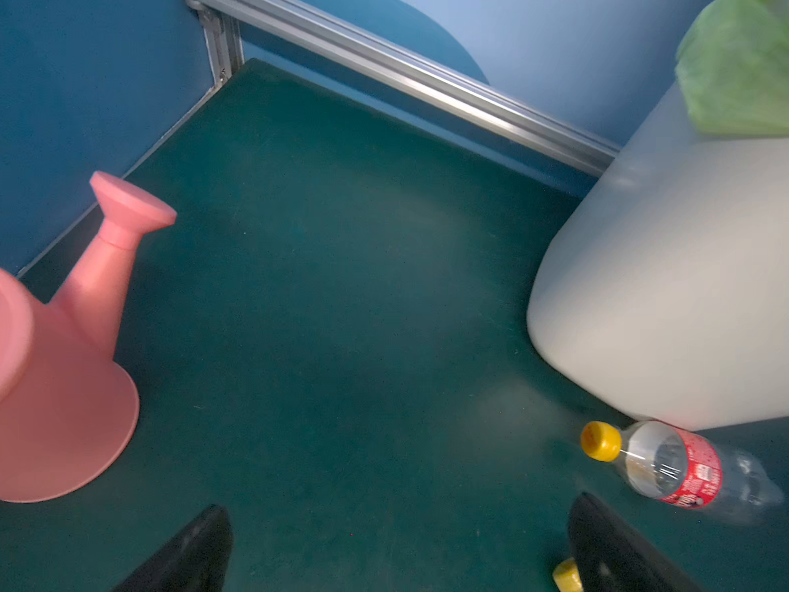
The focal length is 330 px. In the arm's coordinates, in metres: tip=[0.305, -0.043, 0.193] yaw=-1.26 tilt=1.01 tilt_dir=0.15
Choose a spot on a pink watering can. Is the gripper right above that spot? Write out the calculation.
Pink watering can: pixel (30, 399)
Going straight down, the gripper lands at: (329, 520)
Error right in the picture ~ -0.149 m
Error up in the picture ~ 0.045 m
Picture right, in the arm's axes = (cos(yaw), sin(yaw)) = (cos(-1.26), sin(-1.26)) = (0.306, -0.952)
Picture up, in the arm's axes = (-sin(yaw), cos(yaw)) = (0.952, 0.306)
Move = error right * picture right + error up * picture up = -0.149 * (0.306, -0.952) + 0.045 * (0.952, 0.306) = (-0.003, 0.156) m
New position = tip + move = (0.305, -0.043) + (-0.003, 0.156) = (0.302, 0.113) m
Length of the move = sqrt((-0.003)**2 + 0.156**2) = 0.156 m
Lined up (within 0.02 m)? 0.156 >= 0.02, so no
